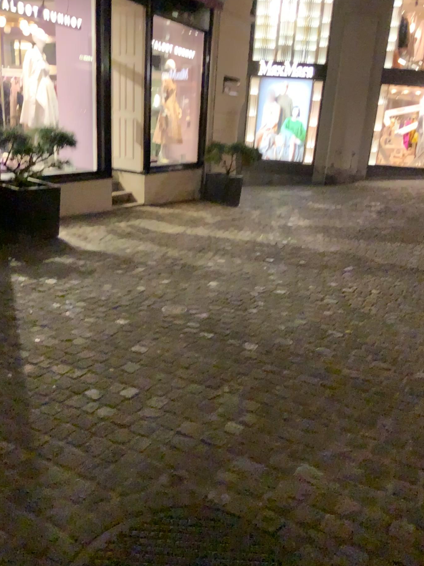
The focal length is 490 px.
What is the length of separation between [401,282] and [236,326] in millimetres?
2012

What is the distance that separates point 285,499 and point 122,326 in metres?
1.85

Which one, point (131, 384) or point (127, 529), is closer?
point (127, 529)

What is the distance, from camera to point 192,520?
1658 millimetres

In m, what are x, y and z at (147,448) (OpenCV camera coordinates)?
(-0.26, 0.68, 2.03)

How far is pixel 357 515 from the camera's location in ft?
5.54

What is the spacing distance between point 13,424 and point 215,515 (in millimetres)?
1023

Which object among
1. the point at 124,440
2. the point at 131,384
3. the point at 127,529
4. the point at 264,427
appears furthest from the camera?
the point at 131,384

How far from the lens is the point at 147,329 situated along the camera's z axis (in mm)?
3296

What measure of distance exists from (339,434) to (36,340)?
189 cm

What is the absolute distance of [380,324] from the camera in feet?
11.5

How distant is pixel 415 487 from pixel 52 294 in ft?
9.91

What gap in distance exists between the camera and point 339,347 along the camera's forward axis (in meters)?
3.08

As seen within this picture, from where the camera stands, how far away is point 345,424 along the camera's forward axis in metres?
2.25

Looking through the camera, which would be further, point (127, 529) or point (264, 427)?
point (264, 427)

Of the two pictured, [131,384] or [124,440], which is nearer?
[124,440]

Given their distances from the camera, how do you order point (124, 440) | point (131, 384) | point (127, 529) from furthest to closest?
point (131, 384) → point (124, 440) → point (127, 529)

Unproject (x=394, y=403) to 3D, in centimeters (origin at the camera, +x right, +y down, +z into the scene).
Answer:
(90, 60, 243)

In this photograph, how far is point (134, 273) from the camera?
15.4 ft

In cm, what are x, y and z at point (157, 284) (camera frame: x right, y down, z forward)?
(-48, 2, 433)

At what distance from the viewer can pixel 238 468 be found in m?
1.91

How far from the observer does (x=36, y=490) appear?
178 cm

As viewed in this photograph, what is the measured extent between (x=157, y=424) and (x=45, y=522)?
67 cm
